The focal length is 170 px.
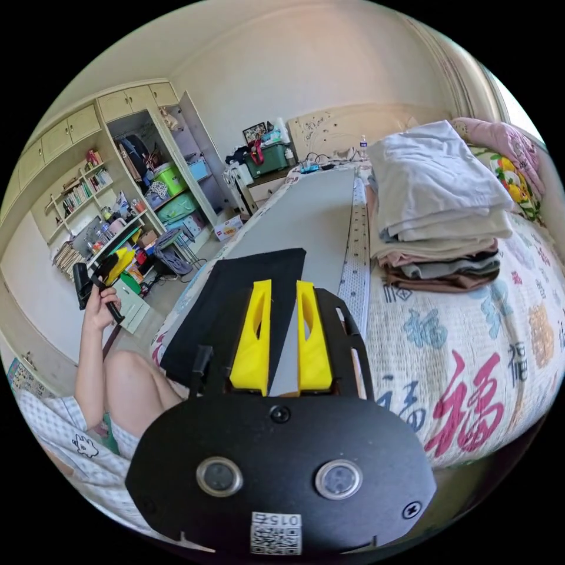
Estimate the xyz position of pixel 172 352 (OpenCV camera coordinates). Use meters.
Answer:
(-0.463, 0.264, 0.569)

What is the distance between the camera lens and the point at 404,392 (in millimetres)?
296

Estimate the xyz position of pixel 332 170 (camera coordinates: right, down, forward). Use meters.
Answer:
(0.623, -1.537, 1.833)

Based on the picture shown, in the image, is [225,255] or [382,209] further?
[225,255]

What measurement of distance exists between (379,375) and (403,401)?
0.314 ft

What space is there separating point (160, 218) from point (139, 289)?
153.8 centimetres

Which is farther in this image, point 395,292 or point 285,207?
point 285,207

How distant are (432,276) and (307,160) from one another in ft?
8.78

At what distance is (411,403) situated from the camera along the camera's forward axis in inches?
10.68

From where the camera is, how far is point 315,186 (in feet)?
4.83

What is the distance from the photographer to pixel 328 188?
1307 millimetres

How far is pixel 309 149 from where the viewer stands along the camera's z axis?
2456 mm

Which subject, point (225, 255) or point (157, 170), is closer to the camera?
point (225, 255)

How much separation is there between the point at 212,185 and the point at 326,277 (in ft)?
15.12

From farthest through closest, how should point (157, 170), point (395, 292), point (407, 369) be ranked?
1. point (157, 170)
2. point (395, 292)
3. point (407, 369)

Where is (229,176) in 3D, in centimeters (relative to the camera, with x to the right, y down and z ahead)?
(-107.3, -213.5, 270.1)

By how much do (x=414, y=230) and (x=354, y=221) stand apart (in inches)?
17.23

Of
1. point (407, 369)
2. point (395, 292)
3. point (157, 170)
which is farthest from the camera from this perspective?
point (157, 170)

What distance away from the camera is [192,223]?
3.39m

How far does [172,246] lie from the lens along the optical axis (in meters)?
2.73

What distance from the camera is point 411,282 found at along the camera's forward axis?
45.5cm

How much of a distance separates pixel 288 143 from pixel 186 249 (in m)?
2.93

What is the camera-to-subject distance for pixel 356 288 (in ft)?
1.71
